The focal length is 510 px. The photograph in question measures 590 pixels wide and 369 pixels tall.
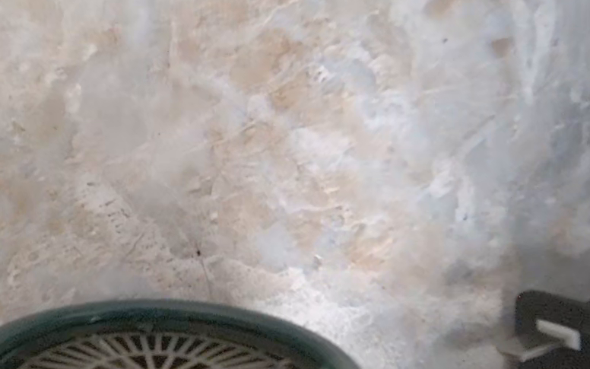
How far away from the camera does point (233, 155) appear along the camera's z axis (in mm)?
107

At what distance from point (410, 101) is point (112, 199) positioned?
0.067 m

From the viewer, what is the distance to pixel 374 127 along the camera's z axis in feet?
0.387

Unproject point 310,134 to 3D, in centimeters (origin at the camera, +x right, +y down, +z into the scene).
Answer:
(0.2, -1.0, 11.3)

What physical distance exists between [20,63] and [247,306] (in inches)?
2.64

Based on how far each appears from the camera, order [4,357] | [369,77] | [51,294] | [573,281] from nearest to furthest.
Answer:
[4,357]
[51,294]
[369,77]
[573,281]

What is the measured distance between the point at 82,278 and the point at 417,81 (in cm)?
8.2

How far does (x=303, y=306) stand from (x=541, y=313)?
5.5cm

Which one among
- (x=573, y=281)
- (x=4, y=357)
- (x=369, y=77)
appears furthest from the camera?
(x=573, y=281)

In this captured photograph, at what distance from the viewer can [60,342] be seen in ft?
0.271

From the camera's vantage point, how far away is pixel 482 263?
0.131 metres

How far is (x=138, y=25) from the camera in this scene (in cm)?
9.7

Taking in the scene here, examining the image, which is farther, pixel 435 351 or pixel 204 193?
pixel 435 351

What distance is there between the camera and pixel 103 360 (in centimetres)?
8.1

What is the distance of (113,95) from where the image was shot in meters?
0.097

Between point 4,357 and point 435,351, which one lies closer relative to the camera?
point 4,357

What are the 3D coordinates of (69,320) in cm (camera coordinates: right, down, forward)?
(-4.1, 2.3, 8.6)

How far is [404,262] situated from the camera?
0.124m

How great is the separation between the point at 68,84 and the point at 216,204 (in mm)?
38

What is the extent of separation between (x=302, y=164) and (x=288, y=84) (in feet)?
0.054

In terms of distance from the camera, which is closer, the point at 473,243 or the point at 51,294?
the point at 51,294

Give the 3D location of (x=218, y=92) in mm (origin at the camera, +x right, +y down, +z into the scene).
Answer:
(-16, -18, 105)

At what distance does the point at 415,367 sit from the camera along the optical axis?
0.128 metres
